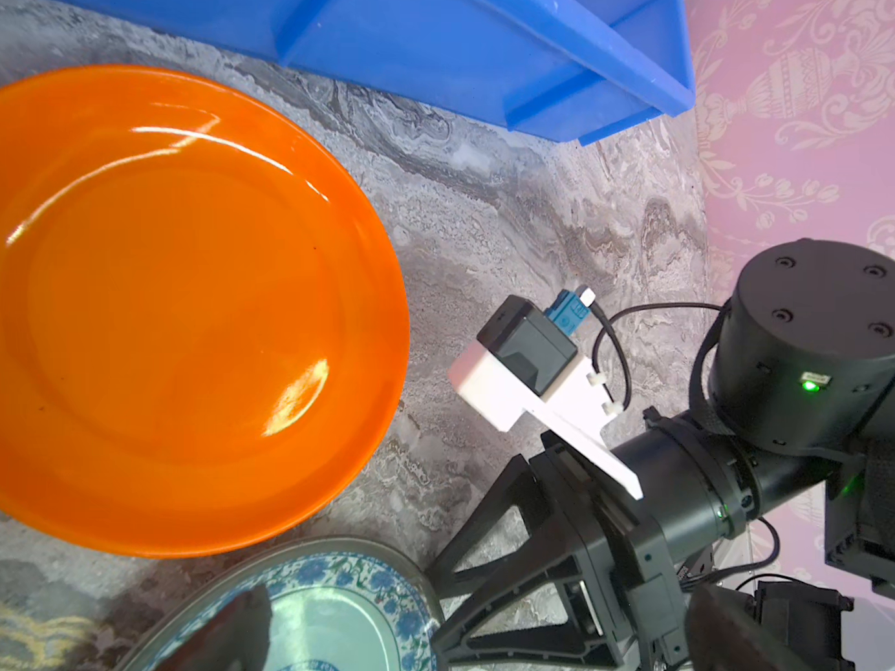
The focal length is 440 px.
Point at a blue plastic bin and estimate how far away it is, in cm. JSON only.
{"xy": [579, 52], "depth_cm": 19.7}
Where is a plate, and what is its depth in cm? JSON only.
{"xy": [140, 313], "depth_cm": 14.2}
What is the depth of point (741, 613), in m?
0.081
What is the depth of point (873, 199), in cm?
56.4
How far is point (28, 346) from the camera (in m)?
0.119
